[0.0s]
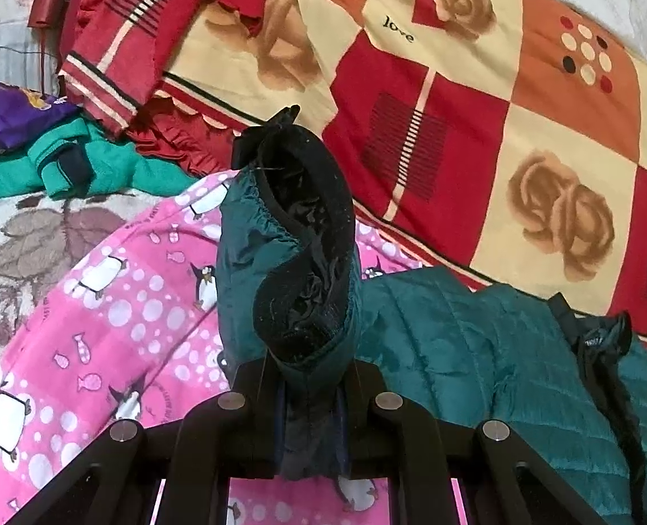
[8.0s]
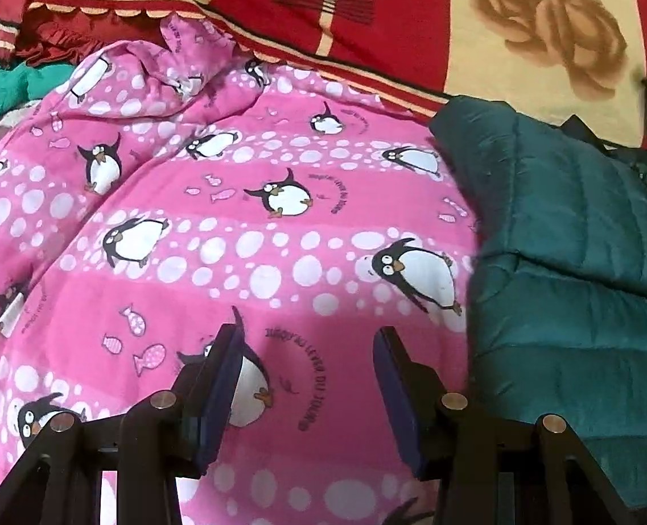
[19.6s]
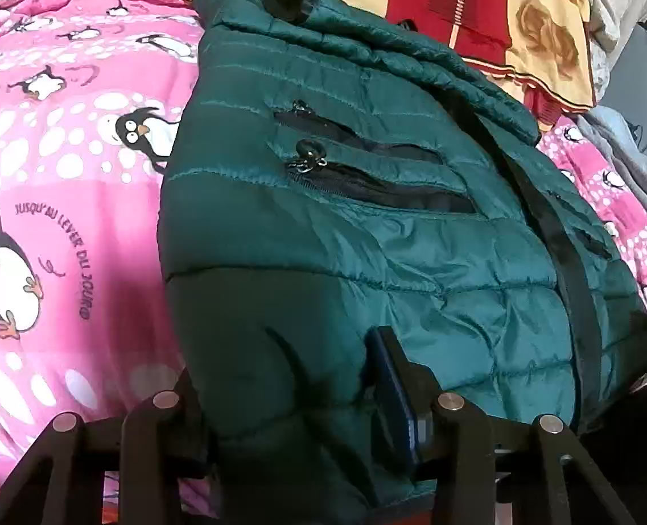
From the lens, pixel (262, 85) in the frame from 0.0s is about 341 mm away.
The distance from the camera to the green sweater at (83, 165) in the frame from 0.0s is 269 mm.
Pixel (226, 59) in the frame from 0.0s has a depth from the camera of 322 mm.
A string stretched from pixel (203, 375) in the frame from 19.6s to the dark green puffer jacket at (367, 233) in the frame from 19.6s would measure 85 mm.
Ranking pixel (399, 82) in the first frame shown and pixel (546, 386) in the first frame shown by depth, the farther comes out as pixel (399, 82) in the first frame shown.
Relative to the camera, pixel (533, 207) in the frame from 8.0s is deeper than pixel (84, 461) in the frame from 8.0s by 116 mm.
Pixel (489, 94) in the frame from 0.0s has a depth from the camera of 447 mm.
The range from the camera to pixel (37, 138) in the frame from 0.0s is 260 mm.
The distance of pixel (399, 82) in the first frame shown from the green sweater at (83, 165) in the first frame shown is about 428 mm.
